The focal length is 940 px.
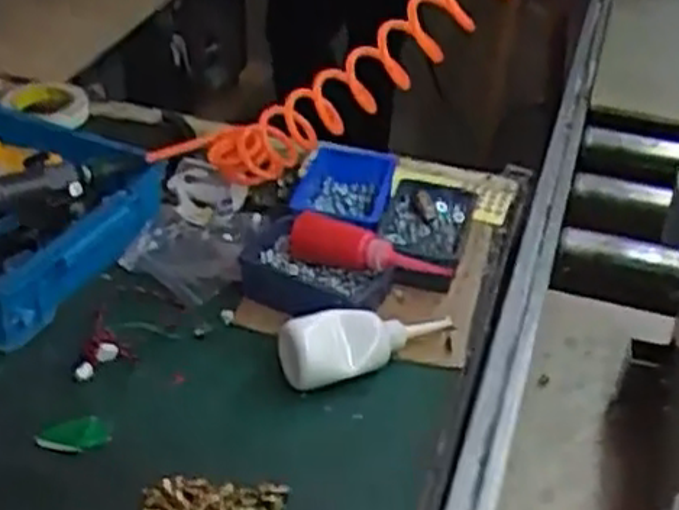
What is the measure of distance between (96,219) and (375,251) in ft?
1.040

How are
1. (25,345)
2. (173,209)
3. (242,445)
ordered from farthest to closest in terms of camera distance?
(173,209) > (25,345) > (242,445)

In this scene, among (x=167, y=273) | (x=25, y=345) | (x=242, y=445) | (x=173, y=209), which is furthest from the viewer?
(x=173, y=209)

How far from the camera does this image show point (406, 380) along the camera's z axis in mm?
905

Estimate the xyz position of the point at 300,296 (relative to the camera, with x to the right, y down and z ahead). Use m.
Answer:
(-0.040, 0.042, 0.951)

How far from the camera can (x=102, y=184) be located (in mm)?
1030

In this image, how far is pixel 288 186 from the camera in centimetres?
124.0

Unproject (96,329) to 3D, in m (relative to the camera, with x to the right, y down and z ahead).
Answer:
(-0.236, 0.072, 0.917)

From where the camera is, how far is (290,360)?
88.3cm

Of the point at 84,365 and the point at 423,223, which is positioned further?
the point at 423,223

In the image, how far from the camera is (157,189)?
1090 mm

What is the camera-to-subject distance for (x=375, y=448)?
2.707 ft

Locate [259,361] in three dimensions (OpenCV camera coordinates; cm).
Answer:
(-7.6, 10.2, 90.0)

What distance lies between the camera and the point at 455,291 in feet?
3.358

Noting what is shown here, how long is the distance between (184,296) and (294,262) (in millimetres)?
123

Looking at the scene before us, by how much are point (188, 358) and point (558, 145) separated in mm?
676

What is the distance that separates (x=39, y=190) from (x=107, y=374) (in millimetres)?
243

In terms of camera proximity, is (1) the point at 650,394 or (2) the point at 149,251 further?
(2) the point at 149,251

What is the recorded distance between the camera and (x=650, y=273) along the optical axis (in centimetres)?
118.8

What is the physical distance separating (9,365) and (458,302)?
465 mm

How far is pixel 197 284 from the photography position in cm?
101.0

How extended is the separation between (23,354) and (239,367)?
8.51 inches

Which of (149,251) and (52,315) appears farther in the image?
(149,251)
